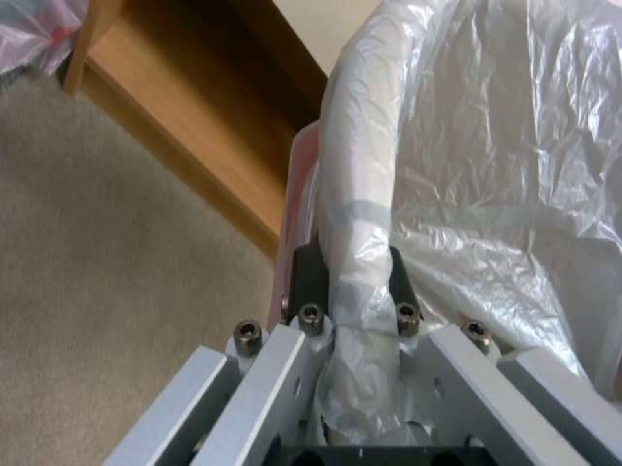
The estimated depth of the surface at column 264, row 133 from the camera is 0.556 m.
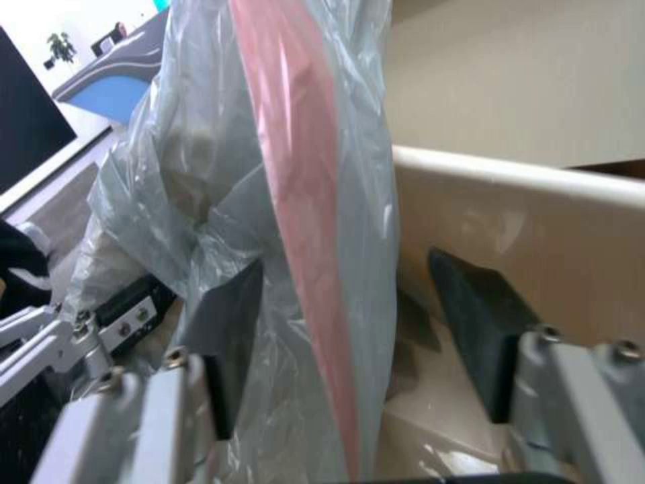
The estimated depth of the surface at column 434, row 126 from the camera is 0.344 m.
